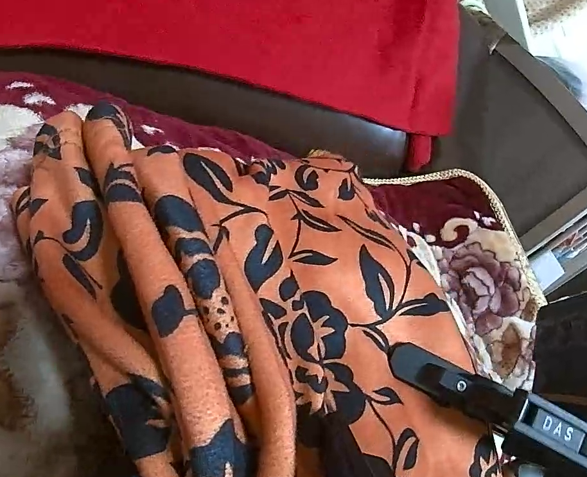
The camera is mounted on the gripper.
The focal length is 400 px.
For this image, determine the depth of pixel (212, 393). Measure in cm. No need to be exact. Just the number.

9

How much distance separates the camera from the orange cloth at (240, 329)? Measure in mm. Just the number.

105

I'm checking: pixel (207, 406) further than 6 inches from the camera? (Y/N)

N

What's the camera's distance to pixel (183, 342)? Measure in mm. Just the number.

89

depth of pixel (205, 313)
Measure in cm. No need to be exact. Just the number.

10

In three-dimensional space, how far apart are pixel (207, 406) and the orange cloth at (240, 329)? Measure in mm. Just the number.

26

